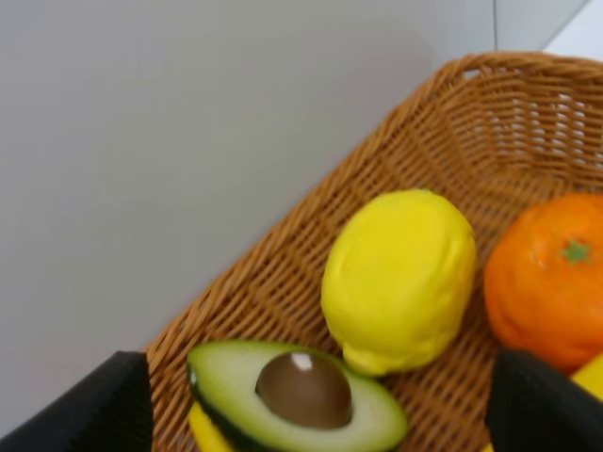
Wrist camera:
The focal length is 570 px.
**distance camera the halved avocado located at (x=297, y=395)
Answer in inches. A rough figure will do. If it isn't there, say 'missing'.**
8 inches

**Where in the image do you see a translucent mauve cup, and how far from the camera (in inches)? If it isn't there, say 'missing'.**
missing

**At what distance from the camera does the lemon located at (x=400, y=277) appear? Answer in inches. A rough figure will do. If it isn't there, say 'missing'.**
9 inches

